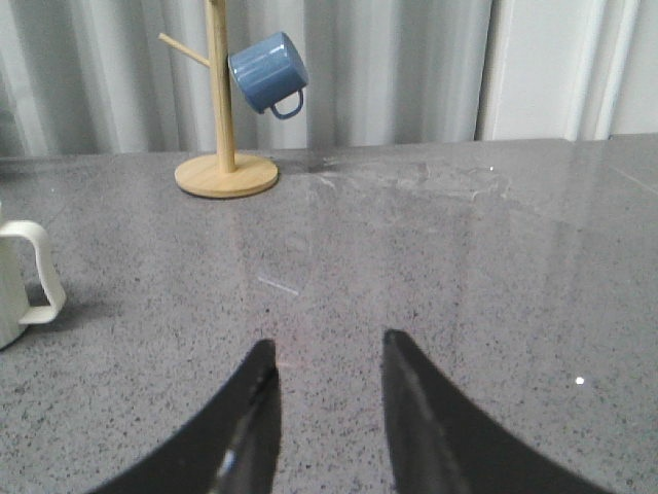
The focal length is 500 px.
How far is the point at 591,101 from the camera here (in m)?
0.751

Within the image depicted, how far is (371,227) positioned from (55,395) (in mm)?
309

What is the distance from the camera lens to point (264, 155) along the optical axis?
73.1 centimetres

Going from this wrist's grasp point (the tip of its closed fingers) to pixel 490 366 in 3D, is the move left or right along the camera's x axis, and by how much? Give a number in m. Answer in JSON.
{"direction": "right", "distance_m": 0.100}

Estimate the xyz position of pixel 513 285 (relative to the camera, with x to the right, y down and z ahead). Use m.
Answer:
(0.146, 0.040, 0.409)

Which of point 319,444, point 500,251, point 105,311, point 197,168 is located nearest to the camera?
point 319,444

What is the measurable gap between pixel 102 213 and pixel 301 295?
281 millimetres

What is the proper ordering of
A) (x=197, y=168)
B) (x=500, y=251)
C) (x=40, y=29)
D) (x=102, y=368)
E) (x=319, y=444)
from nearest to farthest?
(x=319, y=444) → (x=102, y=368) → (x=500, y=251) → (x=197, y=168) → (x=40, y=29)

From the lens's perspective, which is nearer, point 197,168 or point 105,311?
point 105,311

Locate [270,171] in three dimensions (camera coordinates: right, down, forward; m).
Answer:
(-0.078, -0.081, 0.627)

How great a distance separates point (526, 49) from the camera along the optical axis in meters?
0.723

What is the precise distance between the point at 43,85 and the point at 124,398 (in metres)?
0.578

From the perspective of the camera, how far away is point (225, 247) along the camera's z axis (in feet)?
1.559

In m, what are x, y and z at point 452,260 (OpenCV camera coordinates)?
(0.106, 0.022, 0.447)

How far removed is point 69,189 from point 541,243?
0.537 meters

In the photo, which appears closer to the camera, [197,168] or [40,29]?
[197,168]

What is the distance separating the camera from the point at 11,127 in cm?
72.2

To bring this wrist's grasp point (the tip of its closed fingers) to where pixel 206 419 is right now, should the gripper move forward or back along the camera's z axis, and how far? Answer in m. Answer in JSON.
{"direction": "back", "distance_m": 0.037}

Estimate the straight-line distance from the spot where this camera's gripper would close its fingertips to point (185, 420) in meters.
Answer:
0.203

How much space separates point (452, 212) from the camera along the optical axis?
54.1cm

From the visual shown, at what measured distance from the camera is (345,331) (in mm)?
357

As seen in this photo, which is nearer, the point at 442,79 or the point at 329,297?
the point at 329,297

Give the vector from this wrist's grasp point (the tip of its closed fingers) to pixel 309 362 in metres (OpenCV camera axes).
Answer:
(-0.016, 0.051, 0.211)

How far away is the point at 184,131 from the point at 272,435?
72.3cm

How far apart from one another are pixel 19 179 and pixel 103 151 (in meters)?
0.145

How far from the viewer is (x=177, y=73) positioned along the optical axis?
2.369ft

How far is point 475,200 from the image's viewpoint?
22.41 inches
